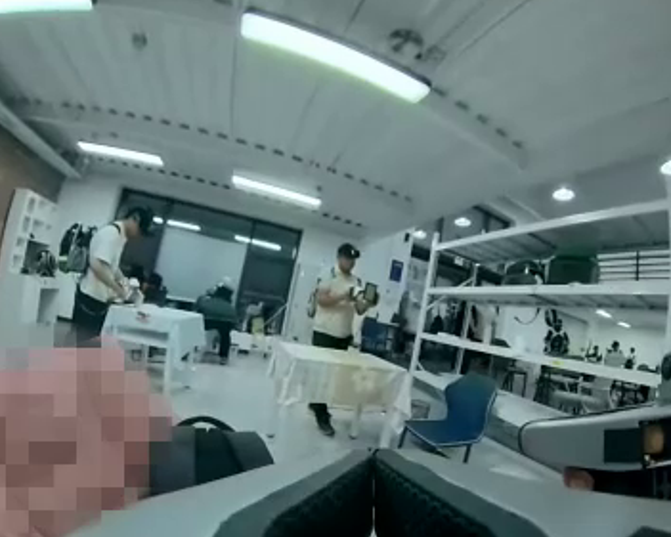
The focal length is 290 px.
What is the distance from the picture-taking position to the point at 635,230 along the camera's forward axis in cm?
118.7

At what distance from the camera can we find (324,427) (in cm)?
228.5

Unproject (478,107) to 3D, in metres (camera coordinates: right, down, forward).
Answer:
(1.129, -1.354, 2.089)

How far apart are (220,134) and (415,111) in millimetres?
2347

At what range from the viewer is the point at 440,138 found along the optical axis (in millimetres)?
2623

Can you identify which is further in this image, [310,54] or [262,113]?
[262,113]

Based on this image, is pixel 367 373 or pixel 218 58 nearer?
pixel 367 373

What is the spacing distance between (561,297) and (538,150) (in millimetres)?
1633

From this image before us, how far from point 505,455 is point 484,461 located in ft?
0.819

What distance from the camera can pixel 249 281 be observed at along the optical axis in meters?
4.969

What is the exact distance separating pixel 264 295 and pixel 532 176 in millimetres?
4302

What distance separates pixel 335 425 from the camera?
2.441 m

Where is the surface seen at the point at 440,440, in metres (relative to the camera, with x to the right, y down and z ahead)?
(0.605, 1.004, 1.437)

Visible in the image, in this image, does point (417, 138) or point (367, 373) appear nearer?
point (367, 373)

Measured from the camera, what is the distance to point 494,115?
2.112m

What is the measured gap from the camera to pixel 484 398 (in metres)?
1.552

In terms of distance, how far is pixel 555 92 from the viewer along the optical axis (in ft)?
5.356

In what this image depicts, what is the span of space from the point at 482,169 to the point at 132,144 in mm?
4398

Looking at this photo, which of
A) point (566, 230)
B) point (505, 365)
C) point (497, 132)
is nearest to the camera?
point (566, 230)

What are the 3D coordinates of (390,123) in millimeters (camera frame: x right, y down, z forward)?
(498, -1393, 2620)

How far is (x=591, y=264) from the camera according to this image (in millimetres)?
1268

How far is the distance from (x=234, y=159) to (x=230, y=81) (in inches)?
47.85

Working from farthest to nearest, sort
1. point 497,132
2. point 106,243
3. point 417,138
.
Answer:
point 417,138
point 497,132
point 106,243
